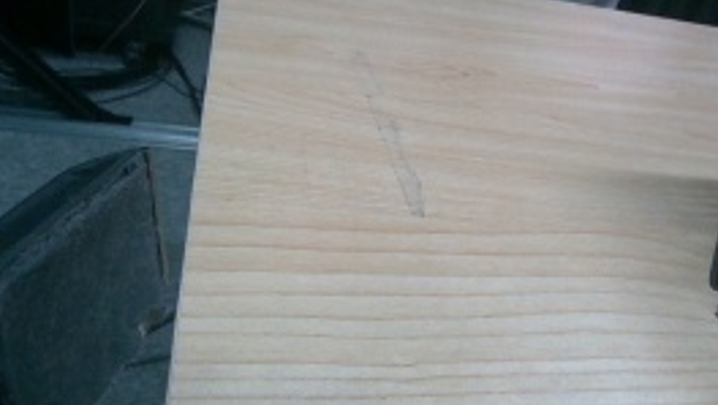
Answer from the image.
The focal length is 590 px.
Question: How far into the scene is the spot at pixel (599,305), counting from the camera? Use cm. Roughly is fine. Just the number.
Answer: 21

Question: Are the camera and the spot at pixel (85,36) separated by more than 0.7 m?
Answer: Yes

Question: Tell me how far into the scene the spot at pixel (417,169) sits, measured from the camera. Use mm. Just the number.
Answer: 257

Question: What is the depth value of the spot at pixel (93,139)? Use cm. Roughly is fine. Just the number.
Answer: 120

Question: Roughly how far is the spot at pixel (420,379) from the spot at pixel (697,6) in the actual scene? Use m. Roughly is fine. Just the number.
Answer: 1.93

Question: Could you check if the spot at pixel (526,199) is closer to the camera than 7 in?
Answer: No

